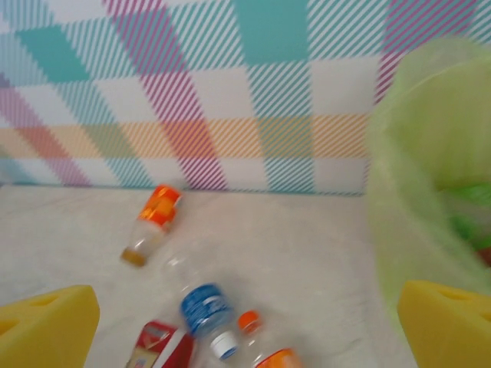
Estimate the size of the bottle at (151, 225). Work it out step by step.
Physical span ≈ 15.1 cm
Edges: (132, 264), (171, 187)
Span in pixels = √((171 - 132)² + (264 - 187)²) = 86 px
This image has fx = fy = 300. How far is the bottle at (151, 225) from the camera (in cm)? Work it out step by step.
Distance = focal length · physical span / span in pixels = 300 · 15.1 / 86 = 52.7 cm
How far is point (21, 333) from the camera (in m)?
0.064
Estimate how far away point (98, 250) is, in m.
0.576
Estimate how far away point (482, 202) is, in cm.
29.3
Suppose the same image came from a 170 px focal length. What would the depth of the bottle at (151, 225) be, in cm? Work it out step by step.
Distance = focal length · physical span / span in pixels = 170 · 15.1 / 86 = 29.8 cm
